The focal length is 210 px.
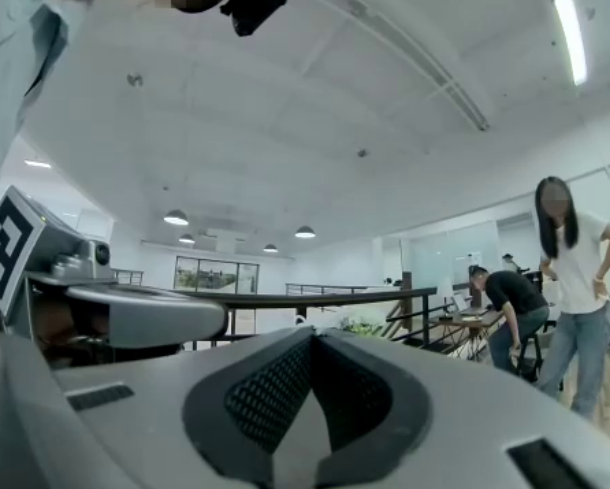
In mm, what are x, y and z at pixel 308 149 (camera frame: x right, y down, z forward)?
(59, -1847, 3781)

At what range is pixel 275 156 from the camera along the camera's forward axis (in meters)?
4.02

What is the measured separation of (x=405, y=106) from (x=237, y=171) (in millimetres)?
3740

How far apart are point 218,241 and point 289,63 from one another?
5.61 m

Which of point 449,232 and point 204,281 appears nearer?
point 449,232

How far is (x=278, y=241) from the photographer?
740.5 cm

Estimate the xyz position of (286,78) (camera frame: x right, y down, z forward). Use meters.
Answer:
(-0.262, -2.158, 2.212)

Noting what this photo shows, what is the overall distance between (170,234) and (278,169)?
4.72m

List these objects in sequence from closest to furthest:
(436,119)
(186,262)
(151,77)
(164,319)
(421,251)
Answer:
1. (164,319)
2. (151,77)
3. (436,119)
4. (421,251)
5. (186,262)

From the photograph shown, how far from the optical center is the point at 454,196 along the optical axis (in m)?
2.93

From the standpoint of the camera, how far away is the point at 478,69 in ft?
4.94

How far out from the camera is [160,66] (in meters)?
1.82

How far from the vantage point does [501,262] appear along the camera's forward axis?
10.998 feet

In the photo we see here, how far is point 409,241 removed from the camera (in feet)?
17.81

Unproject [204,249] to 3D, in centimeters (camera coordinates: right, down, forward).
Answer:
(-335.1, 22.0, 654.4)

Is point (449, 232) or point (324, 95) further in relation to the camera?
point (449, 232)

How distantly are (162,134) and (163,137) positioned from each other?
0.09 m

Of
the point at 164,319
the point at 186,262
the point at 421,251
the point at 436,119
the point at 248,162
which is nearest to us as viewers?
the point at 164,319

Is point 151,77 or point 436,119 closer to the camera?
point 151,77

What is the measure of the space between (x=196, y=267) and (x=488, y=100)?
8074mm

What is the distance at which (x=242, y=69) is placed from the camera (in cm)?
205.6

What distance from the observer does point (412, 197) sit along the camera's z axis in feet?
12.05

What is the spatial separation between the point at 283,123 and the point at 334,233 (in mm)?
3401
